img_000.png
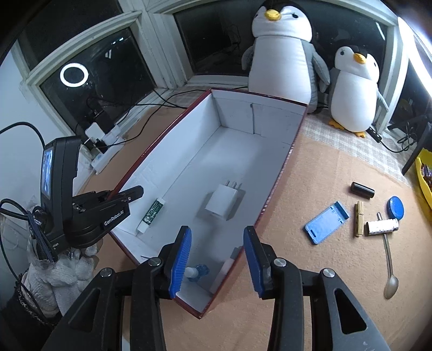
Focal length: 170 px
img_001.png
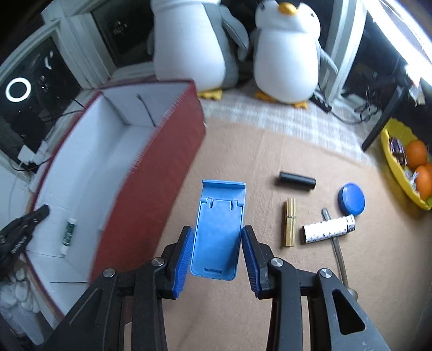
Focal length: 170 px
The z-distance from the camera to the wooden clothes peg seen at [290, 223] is 18 cm.
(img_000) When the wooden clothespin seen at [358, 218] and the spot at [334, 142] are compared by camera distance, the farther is the spot at [334, 142].
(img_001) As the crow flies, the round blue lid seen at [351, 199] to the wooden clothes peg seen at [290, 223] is 11 cm.
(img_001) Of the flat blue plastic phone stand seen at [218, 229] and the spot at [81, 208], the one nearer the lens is the flat blue plastic phone stand seen at [218, 229].
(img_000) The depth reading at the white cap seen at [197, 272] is 20 cm.
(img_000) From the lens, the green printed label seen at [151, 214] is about 27 cm away.
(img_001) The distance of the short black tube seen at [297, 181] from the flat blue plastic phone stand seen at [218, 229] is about 14 cm.
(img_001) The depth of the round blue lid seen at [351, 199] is 18 cm.
